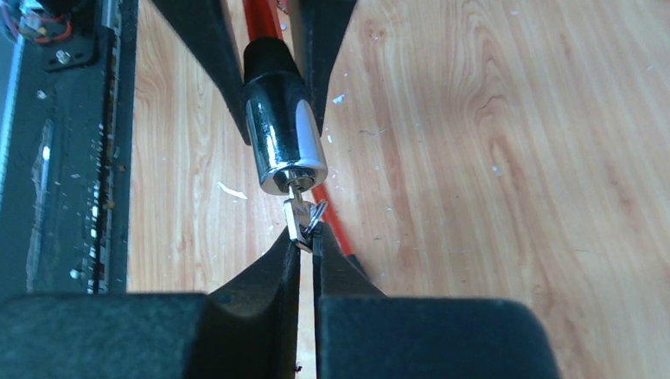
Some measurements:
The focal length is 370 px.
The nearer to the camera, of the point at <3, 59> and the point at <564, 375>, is the point at <564, 375>.
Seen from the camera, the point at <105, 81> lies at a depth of 42.2 centimeters.
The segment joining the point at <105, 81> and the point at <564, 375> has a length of 53.1 centimeters.
